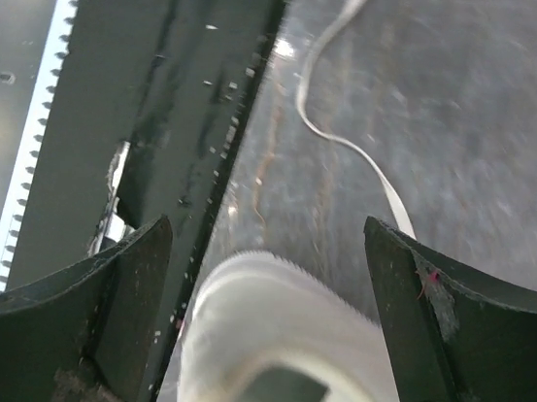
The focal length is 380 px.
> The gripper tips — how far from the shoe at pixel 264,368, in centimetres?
6.2
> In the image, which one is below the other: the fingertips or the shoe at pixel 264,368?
the shoe at pixel 264,368
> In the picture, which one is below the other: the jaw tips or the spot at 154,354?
the spot at 154,354
